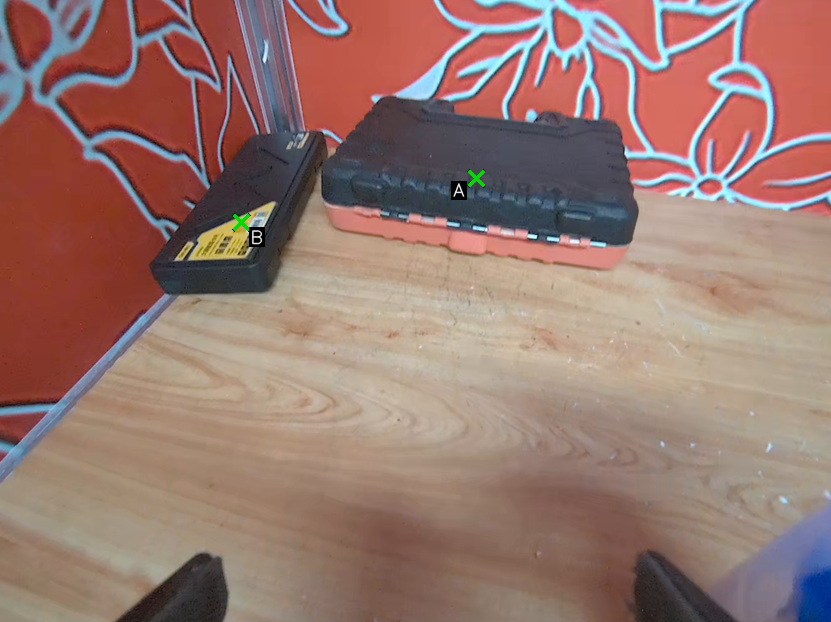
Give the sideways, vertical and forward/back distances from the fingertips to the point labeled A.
4.0cm right / 4.7cm up / 30.0cm forward

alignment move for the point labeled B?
16.0cm left / 1.5cm up

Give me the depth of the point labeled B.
roughly 35.2cm

